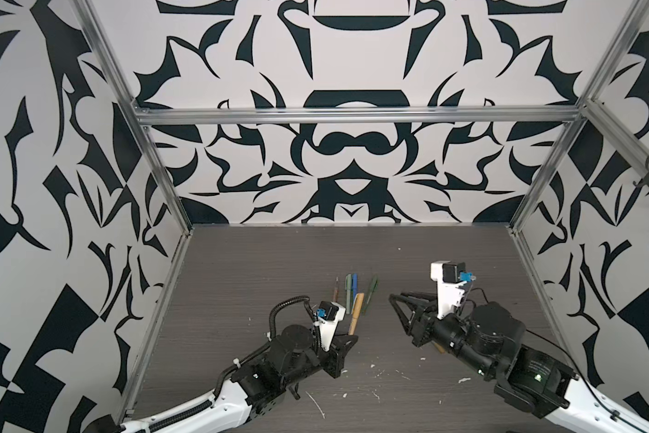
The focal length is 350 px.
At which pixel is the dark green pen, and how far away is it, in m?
(372, 288), 1.065 m
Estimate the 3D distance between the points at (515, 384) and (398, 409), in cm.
42.4
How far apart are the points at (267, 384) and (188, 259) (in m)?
0.736
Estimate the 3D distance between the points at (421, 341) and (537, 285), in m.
0.773
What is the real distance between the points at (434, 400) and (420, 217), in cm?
66.8
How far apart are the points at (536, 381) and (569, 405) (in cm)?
4.4
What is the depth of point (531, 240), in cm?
122.6
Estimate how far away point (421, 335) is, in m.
0.565
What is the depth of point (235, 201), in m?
1.222
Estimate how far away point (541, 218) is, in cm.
115.8
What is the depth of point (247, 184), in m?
1.159
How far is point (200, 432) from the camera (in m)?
0.504
